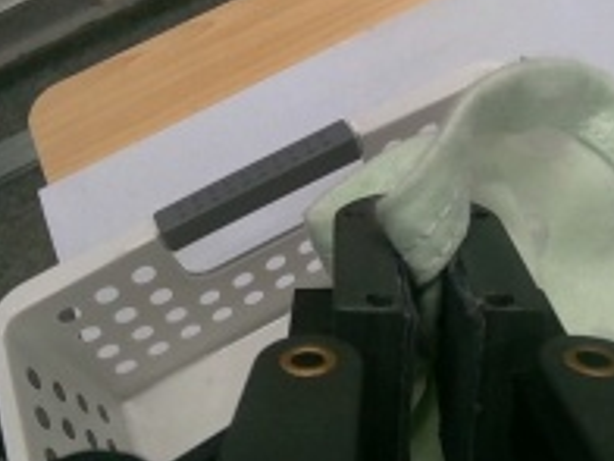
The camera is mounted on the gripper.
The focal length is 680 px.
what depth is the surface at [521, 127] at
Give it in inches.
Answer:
Roughly 4.2 in from the viewpoint.
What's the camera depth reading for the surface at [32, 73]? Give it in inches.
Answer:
Estimated at 52.4 in.
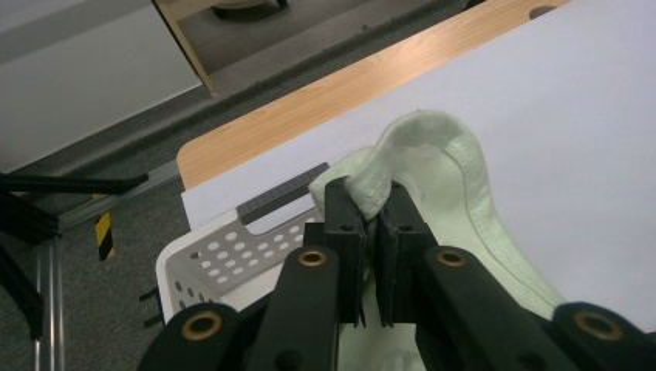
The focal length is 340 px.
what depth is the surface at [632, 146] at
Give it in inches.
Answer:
Roughly 12.5 in from the viewpoint.
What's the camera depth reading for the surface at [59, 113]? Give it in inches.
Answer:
Estimated at 45.6 in.
